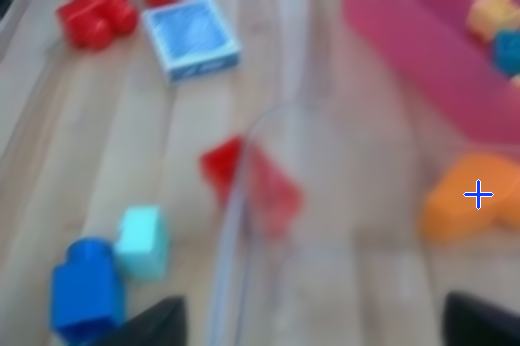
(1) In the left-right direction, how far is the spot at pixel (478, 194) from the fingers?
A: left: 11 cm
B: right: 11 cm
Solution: B
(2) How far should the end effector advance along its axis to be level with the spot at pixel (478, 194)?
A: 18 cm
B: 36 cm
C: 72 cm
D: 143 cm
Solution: A
